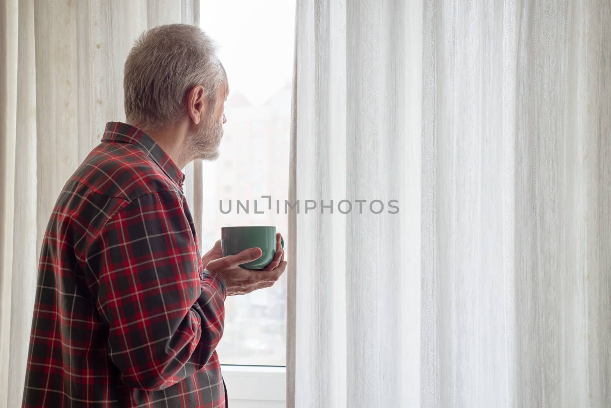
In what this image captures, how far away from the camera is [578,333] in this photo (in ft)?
3.90

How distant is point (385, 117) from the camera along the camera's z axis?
1246 mm

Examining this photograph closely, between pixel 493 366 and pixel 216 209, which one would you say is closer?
pixel 493 366

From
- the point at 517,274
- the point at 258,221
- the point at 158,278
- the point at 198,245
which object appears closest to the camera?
the point at 158,278

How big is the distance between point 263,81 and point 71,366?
1047mm

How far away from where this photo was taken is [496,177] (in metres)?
1.22

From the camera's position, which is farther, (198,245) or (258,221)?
(258,221)

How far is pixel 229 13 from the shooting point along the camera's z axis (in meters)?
1.44

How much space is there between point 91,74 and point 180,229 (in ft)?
3.07

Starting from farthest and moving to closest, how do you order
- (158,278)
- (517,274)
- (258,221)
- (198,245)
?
1. (258,221)
2. (517,274)
3. (198,245)
4. (158,278)

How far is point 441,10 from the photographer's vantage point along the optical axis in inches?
48.4

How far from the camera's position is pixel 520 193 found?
1.20 metres

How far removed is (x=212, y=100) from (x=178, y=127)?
8 cm

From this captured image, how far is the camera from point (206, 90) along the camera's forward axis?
0.79m

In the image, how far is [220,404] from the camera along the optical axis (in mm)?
731

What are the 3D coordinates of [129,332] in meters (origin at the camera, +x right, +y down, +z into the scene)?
(-0.22, 0.16, 0.57)

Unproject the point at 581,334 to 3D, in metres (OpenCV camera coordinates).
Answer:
(0.73, 0.35, 1.19)

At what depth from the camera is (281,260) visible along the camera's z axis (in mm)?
809

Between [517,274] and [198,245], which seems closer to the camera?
[198,245]

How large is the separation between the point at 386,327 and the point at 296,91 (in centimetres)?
70

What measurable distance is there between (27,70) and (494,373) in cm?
160

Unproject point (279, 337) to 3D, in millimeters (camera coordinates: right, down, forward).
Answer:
(-82, 431, 1451)

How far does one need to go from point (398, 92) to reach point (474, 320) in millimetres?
655
